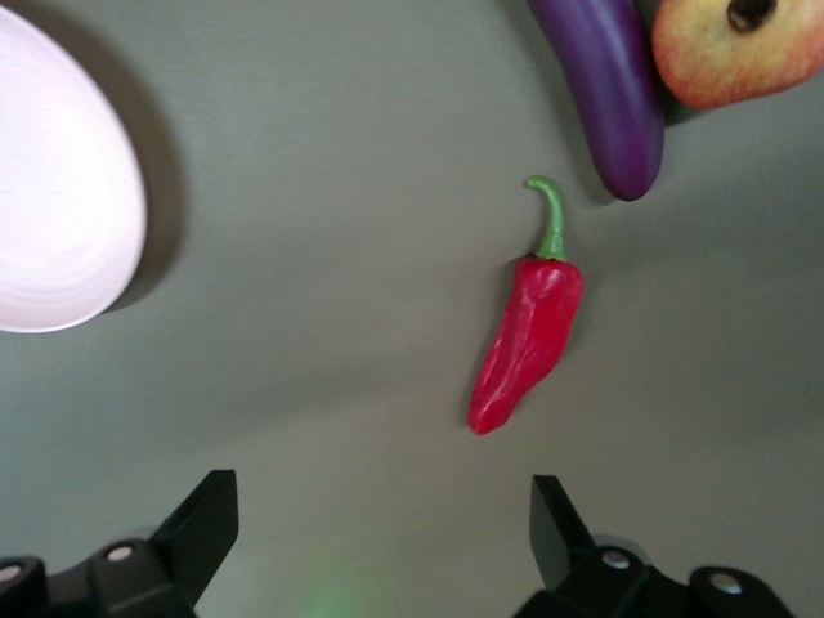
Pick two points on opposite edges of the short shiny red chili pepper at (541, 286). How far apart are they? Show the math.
Physical size ≈ 14.6 cm
Edges: (507, 421), (561, 208)
Apparent size = √((561 − 507)² + (421 − 208)²) = 220 px
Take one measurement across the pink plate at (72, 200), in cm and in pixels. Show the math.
Physical size ≈ 16.1 cm
Edges: (73, 59), (73, 325)
Apparent size = 325 − 59 = 266 px
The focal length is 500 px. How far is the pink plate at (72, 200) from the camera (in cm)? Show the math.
Distance = focal length × physical size ÷ apparent size = 500 × 16.1 ÷ 266 = 30.3 cm
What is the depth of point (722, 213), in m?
0.298
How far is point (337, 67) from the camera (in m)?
0.280
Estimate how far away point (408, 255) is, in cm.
32.1
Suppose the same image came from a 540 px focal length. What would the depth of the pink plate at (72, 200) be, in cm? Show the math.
Distance = focal length × physical size ÷ apparent size = 540 × 16.1 ÷ 266 = 32.7 cm
